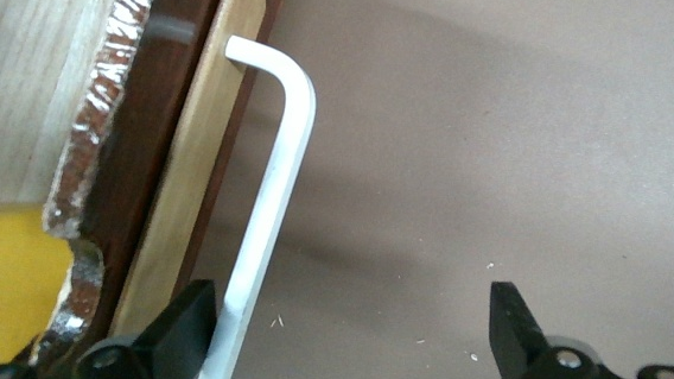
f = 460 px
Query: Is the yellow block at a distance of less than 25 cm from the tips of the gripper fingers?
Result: yes
